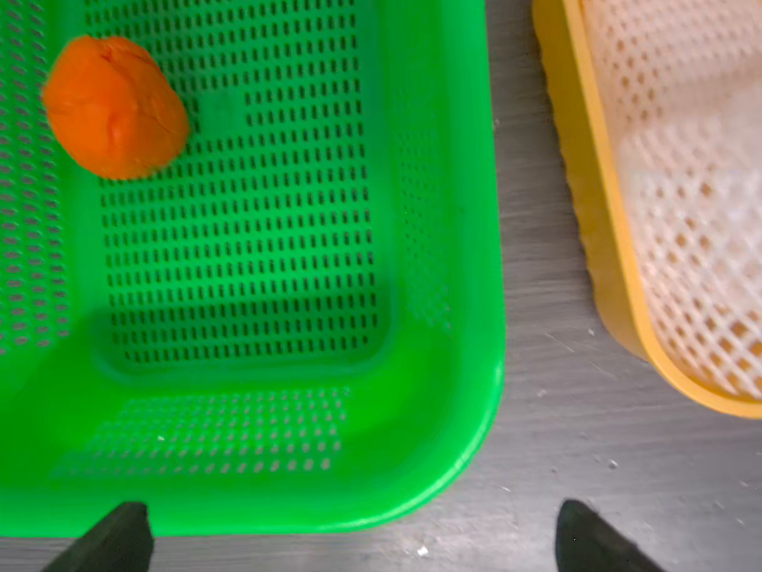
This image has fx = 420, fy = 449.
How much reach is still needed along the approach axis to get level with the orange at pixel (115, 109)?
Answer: Approx. 14.6 cm
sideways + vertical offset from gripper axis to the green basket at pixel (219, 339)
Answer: Left by 7.3 cm; down by 5.1 cm
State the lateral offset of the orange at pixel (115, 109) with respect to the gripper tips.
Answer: Left by 10.4 cm
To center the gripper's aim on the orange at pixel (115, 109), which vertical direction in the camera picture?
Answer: Up
